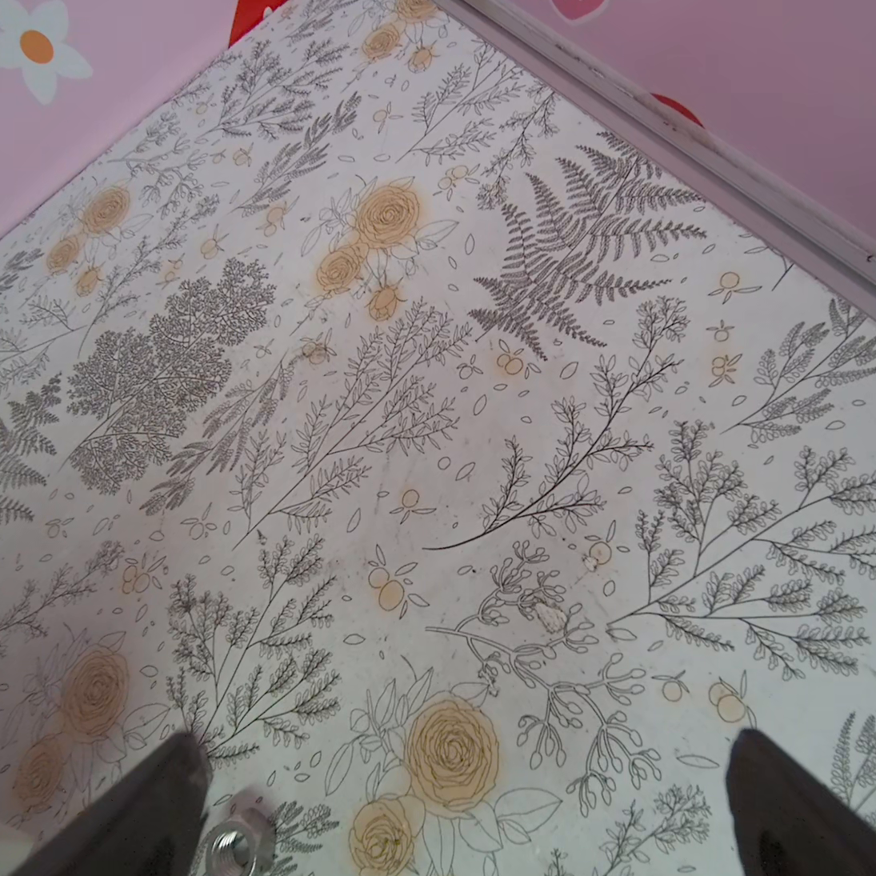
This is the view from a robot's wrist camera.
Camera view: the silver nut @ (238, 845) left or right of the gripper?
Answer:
left
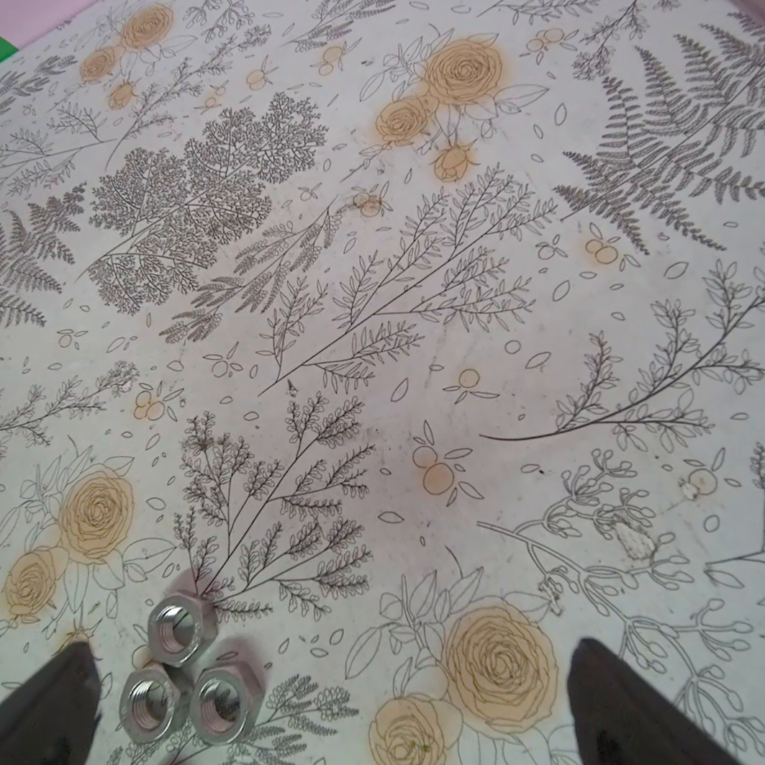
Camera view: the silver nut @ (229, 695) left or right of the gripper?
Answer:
left
